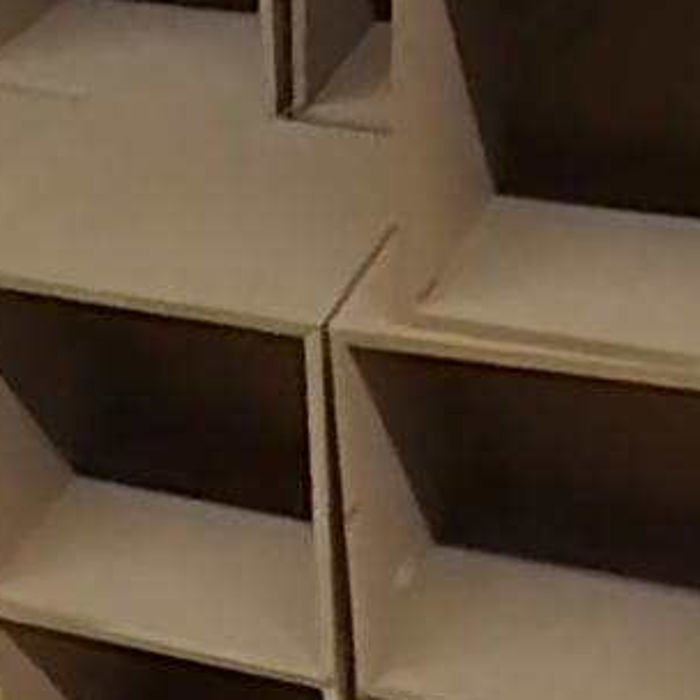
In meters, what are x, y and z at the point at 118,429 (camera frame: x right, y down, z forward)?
(-0.073, 0.025, 0.500)

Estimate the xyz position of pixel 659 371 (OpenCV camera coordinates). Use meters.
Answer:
(0.068, 0.005, 0.341)

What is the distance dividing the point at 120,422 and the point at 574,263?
0.179 meters

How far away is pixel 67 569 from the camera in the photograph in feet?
1.525

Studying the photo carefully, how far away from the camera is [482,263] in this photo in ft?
1.250

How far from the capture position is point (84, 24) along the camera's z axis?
1.729 feet

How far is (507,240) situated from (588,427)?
80mm

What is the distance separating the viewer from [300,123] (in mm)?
463

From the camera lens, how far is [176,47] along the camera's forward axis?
0.510 metres

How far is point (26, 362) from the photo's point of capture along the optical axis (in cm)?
46.5

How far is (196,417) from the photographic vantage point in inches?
20.16

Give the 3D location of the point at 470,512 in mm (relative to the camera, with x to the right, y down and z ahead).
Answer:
(35, 47, 458)

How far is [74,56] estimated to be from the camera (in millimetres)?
510

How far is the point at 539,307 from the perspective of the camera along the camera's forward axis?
36.2 centimetres
